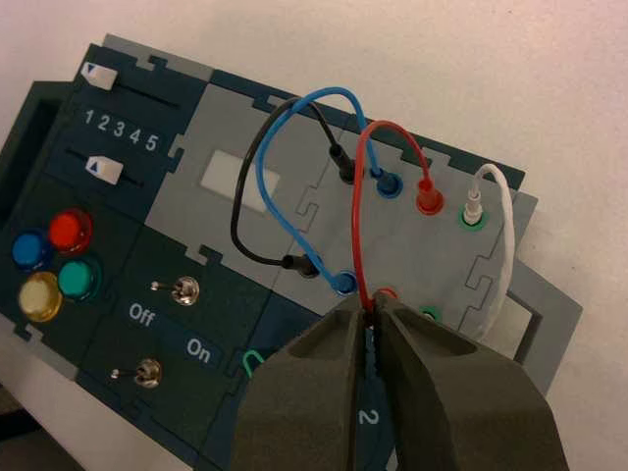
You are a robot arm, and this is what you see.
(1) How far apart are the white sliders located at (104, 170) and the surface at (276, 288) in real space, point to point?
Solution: Roughly 0.136 meters in a straight line.
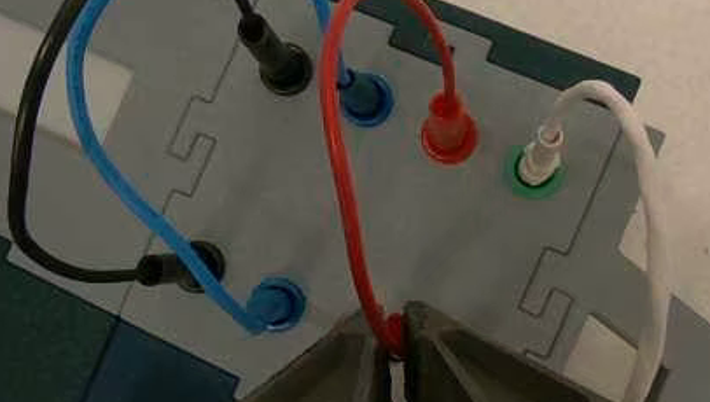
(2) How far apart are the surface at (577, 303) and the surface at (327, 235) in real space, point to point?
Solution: Roughly 0.064 meters in a straight line.
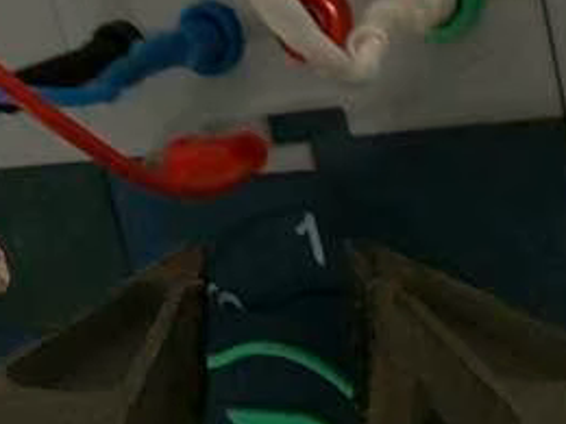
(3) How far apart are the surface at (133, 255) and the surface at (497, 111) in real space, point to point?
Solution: Roughly 0.091 meters in a straight line.
